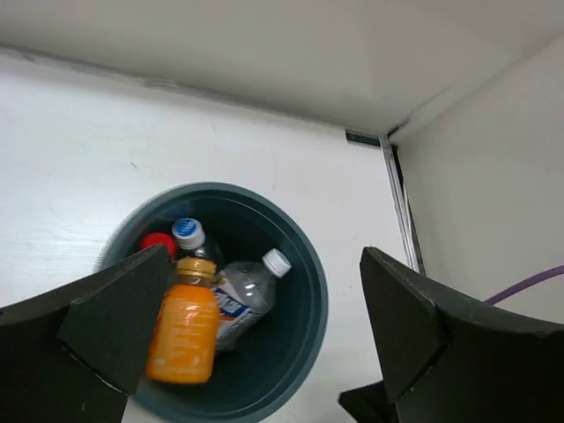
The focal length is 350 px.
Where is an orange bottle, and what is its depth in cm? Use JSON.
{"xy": [182, 345], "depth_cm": 32.3}
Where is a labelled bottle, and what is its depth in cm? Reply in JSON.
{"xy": [245, 290], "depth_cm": 38.2}
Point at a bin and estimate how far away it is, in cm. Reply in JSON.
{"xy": [256, 378], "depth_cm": 38.3}
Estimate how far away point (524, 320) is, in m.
0.07
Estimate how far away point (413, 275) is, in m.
0.11
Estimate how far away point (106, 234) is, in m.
0.53
